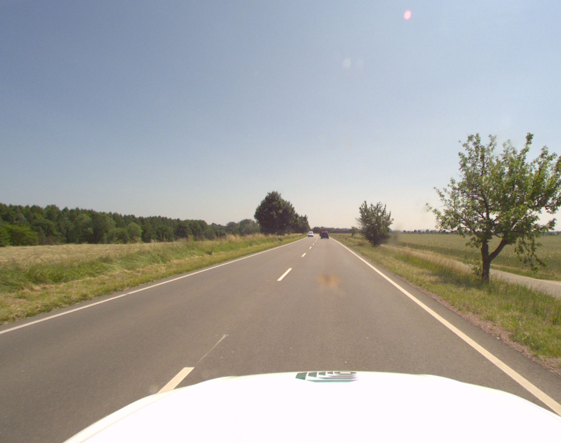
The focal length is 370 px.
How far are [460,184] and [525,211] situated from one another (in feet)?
13.3

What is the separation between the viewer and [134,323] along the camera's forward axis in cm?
684

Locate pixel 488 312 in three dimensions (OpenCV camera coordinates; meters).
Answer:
(4.04, 1.73, 6.74)

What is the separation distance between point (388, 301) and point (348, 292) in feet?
5.53

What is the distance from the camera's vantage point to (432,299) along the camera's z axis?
26.2 ft

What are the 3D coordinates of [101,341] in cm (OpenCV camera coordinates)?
(-254, 172, 565)

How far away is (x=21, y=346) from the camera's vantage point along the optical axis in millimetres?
5623

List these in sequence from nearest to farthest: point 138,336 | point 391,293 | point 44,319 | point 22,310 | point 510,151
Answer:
point 138,336 < point 44,319 < point 22,310 < point 391,293 < point 510,151

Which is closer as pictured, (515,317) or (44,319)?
(515,317)

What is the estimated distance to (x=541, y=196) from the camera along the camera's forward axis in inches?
465

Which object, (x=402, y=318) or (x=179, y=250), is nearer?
(x=402, y=318)

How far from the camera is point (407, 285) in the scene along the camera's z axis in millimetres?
10092

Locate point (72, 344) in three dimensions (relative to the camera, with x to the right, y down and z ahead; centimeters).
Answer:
(-290, 173, 559)

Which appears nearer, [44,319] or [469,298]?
[44,319]

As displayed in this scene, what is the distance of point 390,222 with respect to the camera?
145 ft

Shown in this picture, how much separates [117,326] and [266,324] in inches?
99.4

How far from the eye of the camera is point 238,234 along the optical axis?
36.6 m

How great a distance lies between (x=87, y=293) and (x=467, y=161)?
1293cm

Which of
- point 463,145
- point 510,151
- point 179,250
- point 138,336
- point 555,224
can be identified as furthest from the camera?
point 179,250

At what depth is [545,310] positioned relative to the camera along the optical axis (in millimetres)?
6843

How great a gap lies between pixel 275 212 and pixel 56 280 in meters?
54.4

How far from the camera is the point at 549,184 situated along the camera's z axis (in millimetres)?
11570

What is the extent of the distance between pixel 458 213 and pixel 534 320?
8.70 metres
